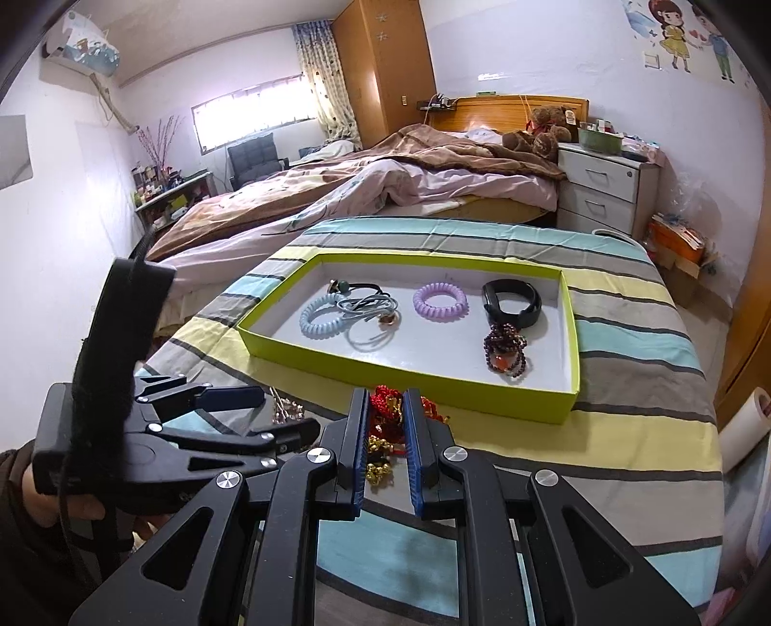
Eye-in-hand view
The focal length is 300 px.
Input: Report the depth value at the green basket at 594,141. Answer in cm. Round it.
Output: About 79 cm.
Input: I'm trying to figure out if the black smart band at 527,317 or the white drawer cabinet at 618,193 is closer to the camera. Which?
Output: The black smart band.
